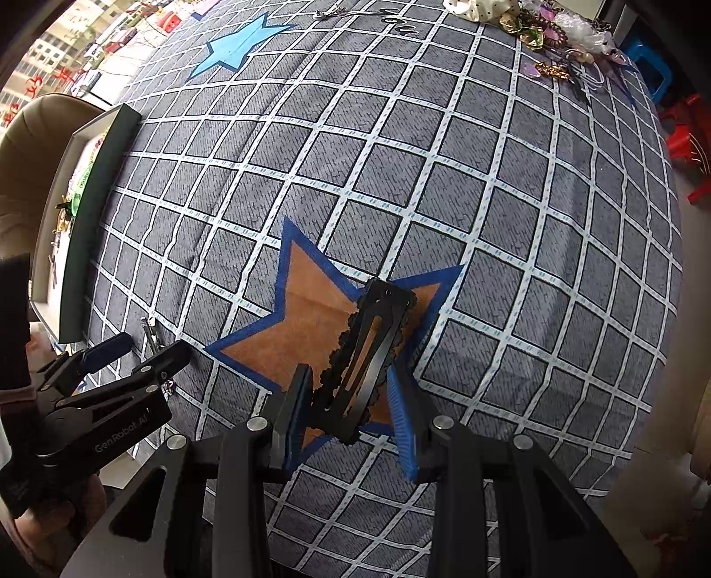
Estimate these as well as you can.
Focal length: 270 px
distance camera point (562, 288)
I need it in millimeters. Number only.
Answer: 129
From the camera, how far is point (508, 468)? I need it in millimeters. Number only.
Answer: 60
how far away is point (305, 412) from point (508, 468)
I need it in millimeters. Number only.
Answer: 76
So how far is point (269, 226) from point (562, 288)? I need it in millimeters. Number only.
Answer: 188
Give the depth of point (354, 373) relative to the camera. I need it in millimeters. Number only.
Answer: 125
What's the distance between point (354, 373) and point (458, 260)? I need it in millimeters. Number only.
Answer: 83
Is point (458, 260) out past 110 mm from the camera?
Answer: Yes
